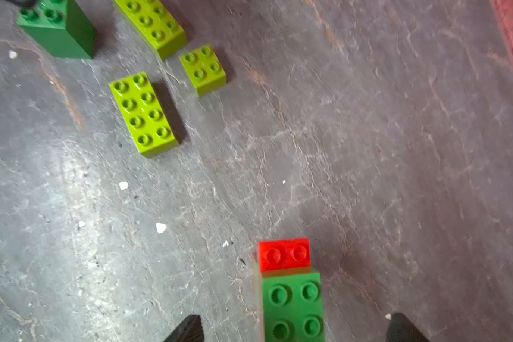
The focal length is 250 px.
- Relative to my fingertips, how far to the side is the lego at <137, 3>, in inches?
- left 5.6 in
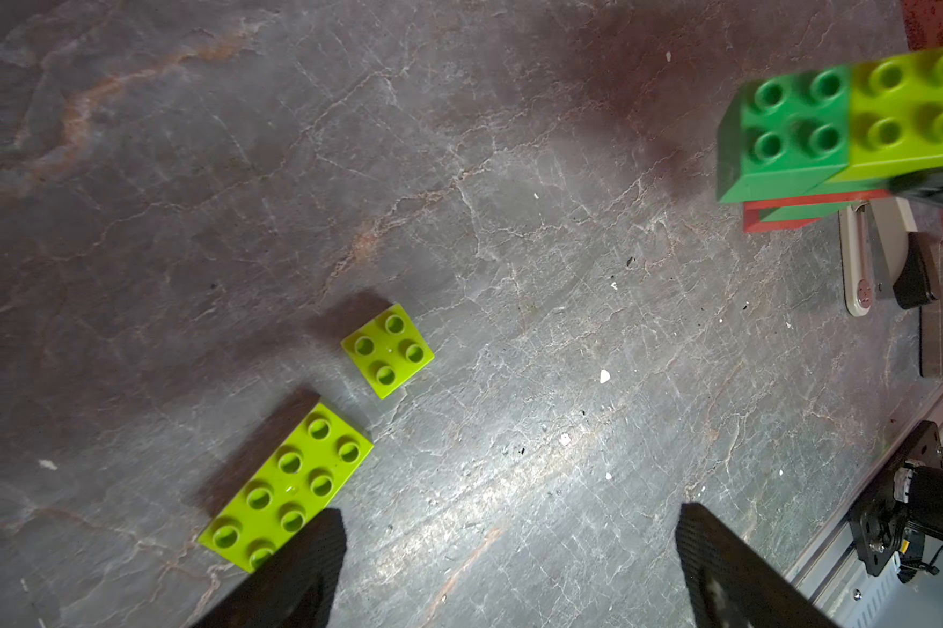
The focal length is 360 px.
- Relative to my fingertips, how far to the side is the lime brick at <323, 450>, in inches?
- left 3.3 in
